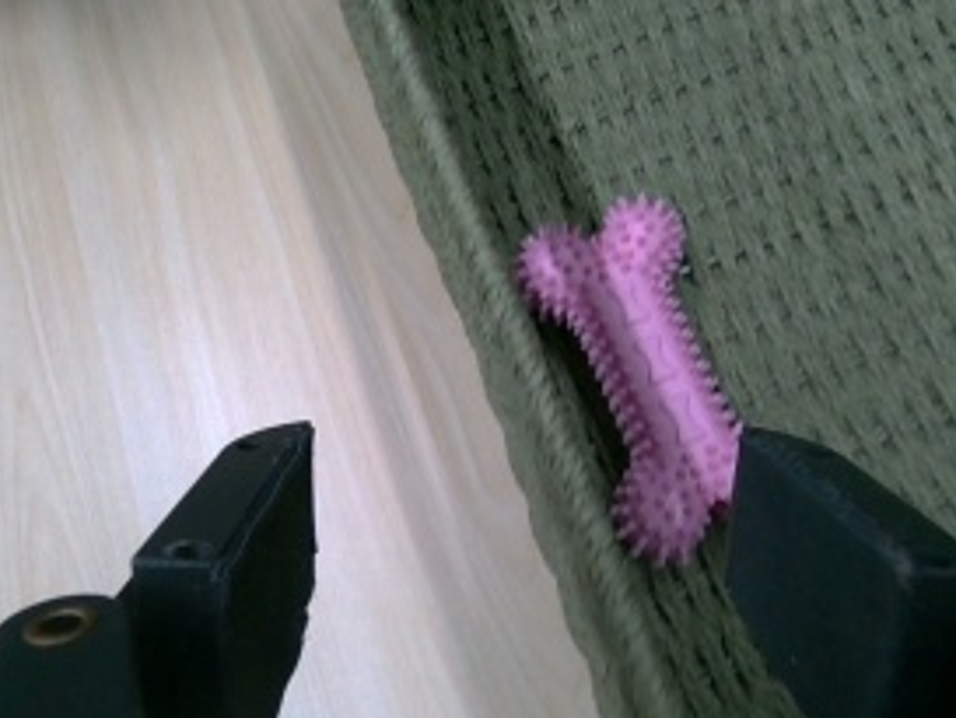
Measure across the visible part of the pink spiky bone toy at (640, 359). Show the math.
True size ≈ 10.1 cm
Edges: (595, 233), (702, 529)
Size in the image = √((702 - 595)² + (529 - 233)²) = 315 px
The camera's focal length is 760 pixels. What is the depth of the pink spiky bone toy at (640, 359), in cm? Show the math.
Depth = focal length × true size / size in the image = 760 × 10.1 / 315 = 24.4 cm
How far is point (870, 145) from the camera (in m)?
0.276
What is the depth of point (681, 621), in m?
0.242
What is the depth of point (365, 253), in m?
0.297
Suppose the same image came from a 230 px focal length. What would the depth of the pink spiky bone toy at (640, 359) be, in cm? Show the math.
Depth = focal length × true size / size in the image = 230 × 10.1 / 315 = 7.4 cm
